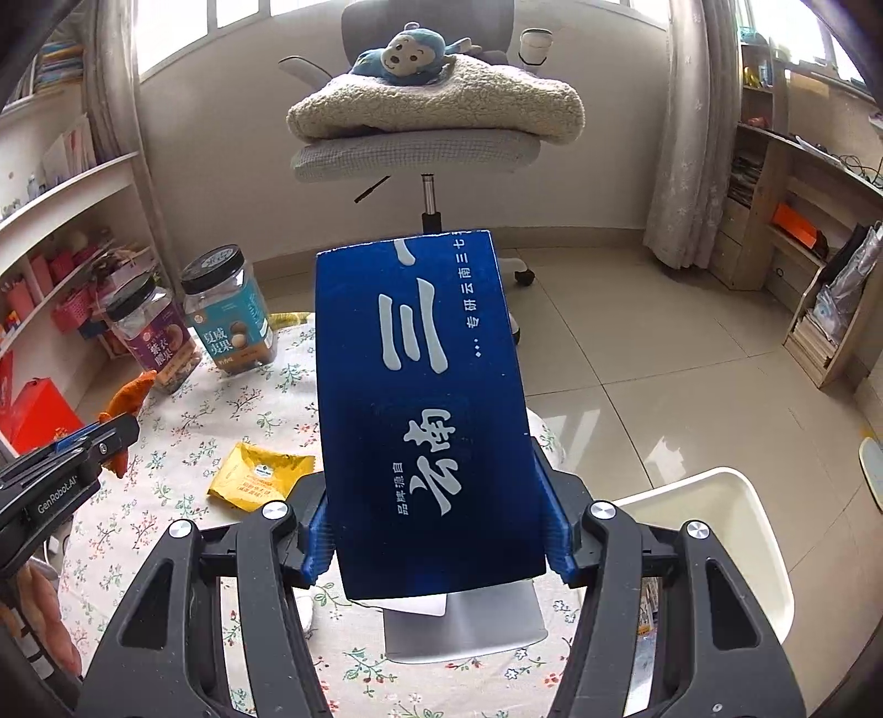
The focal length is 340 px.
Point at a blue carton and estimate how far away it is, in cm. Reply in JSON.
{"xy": [425, 398], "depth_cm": 9.3}
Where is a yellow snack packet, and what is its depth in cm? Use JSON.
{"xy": [260, 478], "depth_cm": 29.0}
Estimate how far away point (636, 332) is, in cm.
85.0
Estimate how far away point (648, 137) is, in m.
0.969
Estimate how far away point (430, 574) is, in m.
0.083
